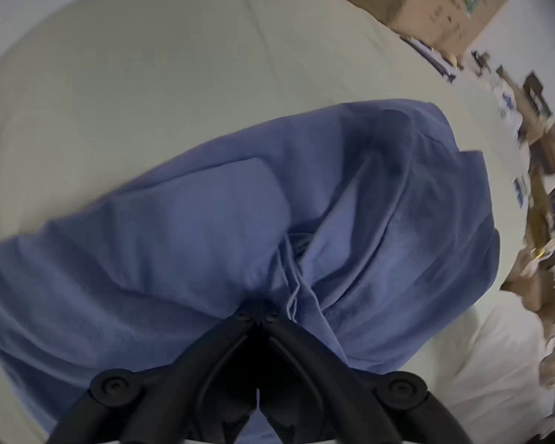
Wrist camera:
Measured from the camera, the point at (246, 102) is 4.9 inches away.
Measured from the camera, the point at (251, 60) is 5.4 inches away.
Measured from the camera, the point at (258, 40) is 5.8 inches away.
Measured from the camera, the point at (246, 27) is 5.9 inches away.
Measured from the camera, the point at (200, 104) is 4.6 inches away.
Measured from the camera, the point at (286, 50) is 5.9 inches away.
